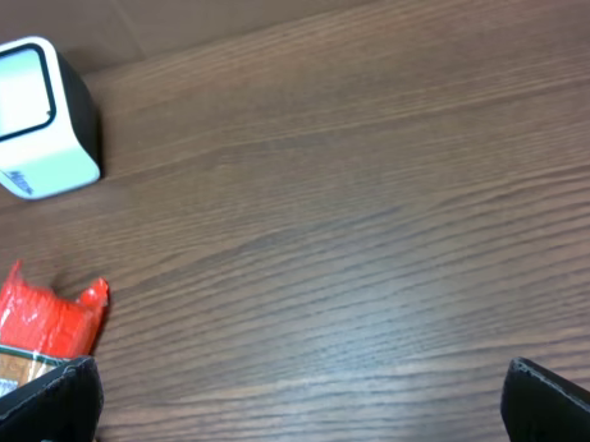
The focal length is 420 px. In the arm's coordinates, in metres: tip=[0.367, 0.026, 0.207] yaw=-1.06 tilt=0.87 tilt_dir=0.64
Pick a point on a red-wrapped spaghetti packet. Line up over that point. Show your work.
Red-wrapped spaghetti packet: at (42, 326)
Going straight down, the gripper lands at: (345, 405)
Offset right in the picture ≈ -0.218 m
Offset up in the picture ≈ 0.051 m
Picture right, in the arm's axes = (cos(yaw), sin(yaw)) = (cos(-1.06), sin(-1.06)) = (0.489, -0.872)
Picture up, in the arm's axes = (-sin(yaw), cos(yaw)) = (0.872, 0.489)
Move = offset right × picture right + offset up × picture up = -0.218 × (0.489, -0.872) + 0.051 × (0.872, 0.489) = (-0.062, 0.215) m
Target = tip + move = (0.367, 0.026) + (-0.062, 0.215) = (0.305, 0.241) m
Distance to move = √((-0.062)² + 0.215²) = 0.224 m
Lined up before moving (within 0.02 m)? 0.224 ≥ 0.02, so no
